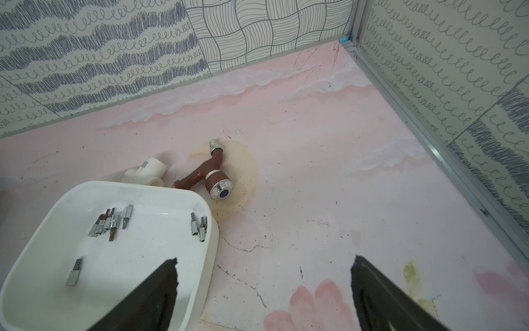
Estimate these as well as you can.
fingertips to the brown tap seen at (212, 174), forward component along the gripper's pointing direction only? A rough figure will do.
=> 0.19 m
Distance from the jaw tips to the white pipe fitting seen at (146, 171) along the approach axis? A rough figure will do.
=> 0.20 m
Say whether the white pipe fitting seen at (146, 171) is left of the gripper. Return a boolean.
=> true
Find the left/right offset of the brown tap seen at (212, 174) relative to the tips of the gripper. A rough figure will do.
=> left: 0.08 m
